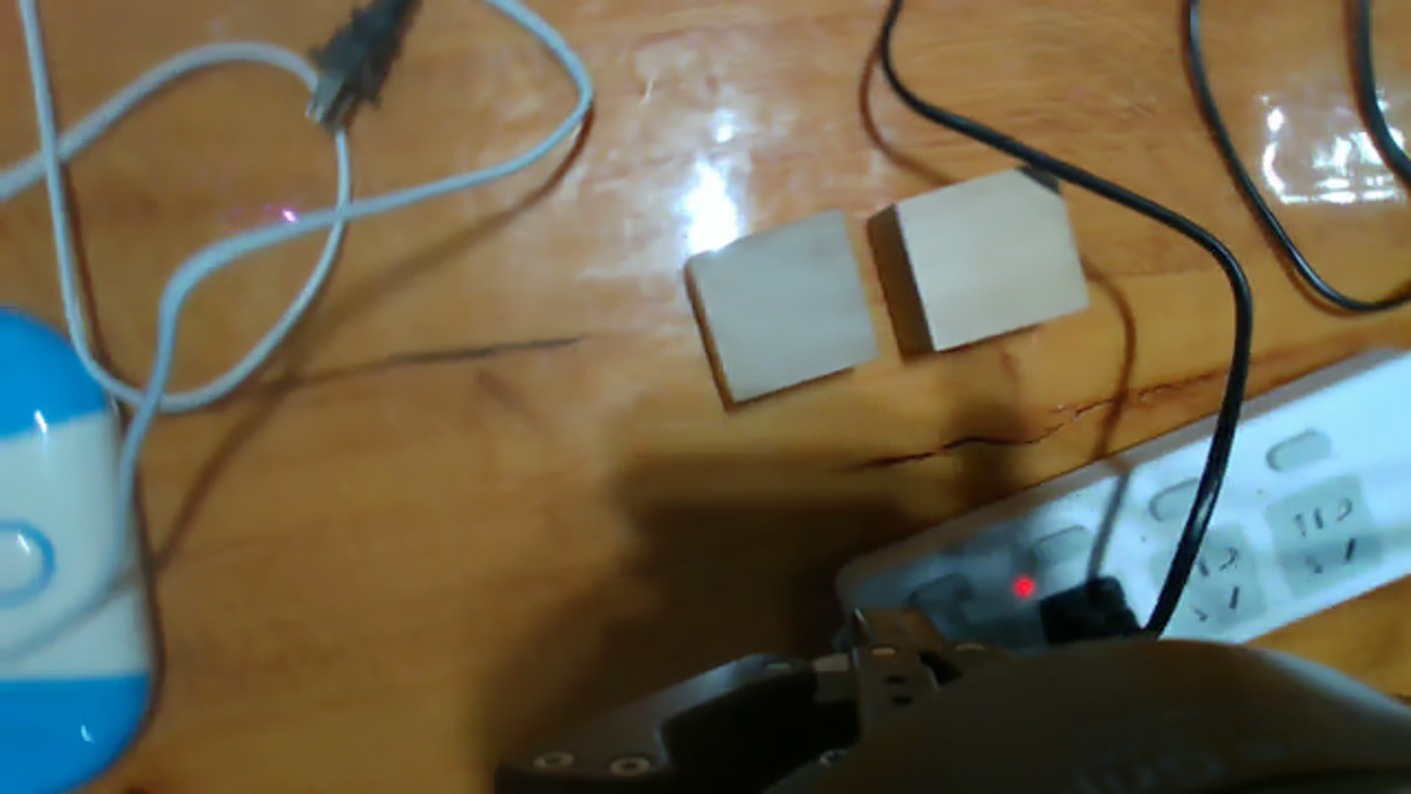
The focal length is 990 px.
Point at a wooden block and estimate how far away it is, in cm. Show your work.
Position in the image: (777, 285)
Opposite edges: (705, 331), (860, 283)
Size in pixels = √((860 − 705)² + (331 − 283)²) = 162 px
Real size ≈ 5.0 cm
Depth = focal length × real size ÷ size in pixels = 990 × 5.0 ÷ 162 = 30.6 cm
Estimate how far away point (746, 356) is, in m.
0.303
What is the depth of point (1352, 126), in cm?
35.9
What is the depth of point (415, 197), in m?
0.342
